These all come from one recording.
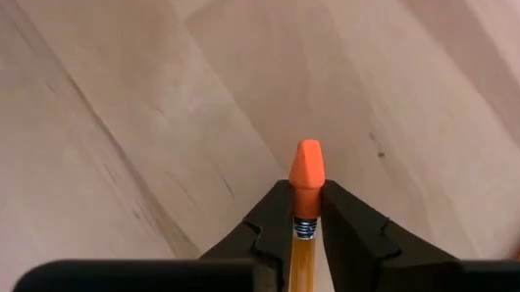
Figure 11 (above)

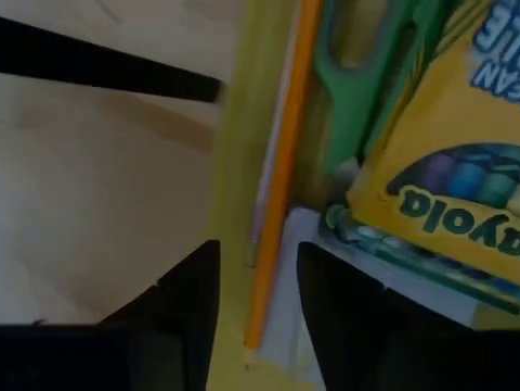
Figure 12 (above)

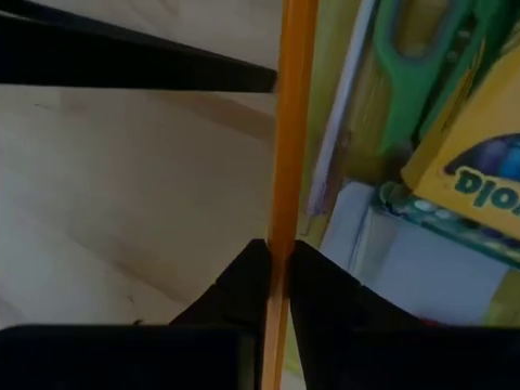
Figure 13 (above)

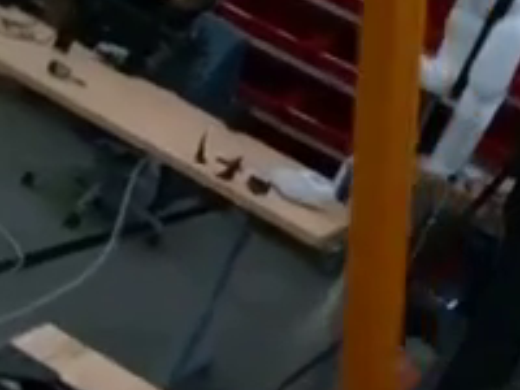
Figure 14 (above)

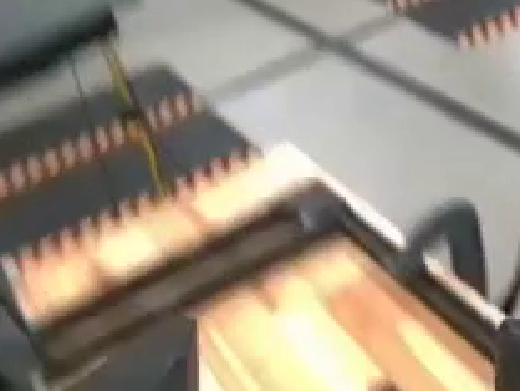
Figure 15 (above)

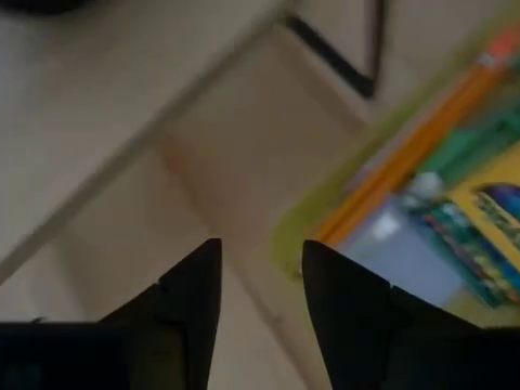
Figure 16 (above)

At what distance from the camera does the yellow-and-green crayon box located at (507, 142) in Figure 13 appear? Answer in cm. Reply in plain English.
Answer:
11.4 cm.
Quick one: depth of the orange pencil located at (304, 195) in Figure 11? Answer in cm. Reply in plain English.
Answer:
About 10.0 cm from the camera.
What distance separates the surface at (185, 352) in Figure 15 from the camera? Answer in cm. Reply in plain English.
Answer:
9.3 cm from the camera.
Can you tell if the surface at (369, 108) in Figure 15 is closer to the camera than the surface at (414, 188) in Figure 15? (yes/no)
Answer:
no
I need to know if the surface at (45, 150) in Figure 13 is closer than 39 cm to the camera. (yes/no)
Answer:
yes
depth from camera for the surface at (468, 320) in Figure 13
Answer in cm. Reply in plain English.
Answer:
Roughly 16.7 cm from the viewpoint.
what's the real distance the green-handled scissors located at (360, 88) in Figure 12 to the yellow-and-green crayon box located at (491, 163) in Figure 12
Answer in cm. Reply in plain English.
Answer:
approx 5.2 cm
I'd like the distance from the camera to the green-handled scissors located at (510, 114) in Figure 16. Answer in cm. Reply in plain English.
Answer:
The depth is 22.4 cm.
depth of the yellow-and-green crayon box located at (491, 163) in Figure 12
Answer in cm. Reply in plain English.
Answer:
10.0 cm.
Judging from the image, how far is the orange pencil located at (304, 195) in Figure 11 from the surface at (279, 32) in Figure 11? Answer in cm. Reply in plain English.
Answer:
It comes to 5.8 cm.
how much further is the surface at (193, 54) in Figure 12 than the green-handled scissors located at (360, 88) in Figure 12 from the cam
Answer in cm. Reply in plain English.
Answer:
3.5 cm farther.
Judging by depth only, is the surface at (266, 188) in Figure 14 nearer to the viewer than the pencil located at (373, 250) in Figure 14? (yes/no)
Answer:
no
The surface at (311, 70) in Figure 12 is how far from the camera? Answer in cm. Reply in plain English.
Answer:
It's about 14.2 cm away.
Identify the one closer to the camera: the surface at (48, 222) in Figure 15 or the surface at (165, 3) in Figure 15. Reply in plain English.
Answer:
Closer: the surface at (48, 222) in Figure 15
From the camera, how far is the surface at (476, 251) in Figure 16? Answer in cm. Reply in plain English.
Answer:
Looks like 19.5 cm.
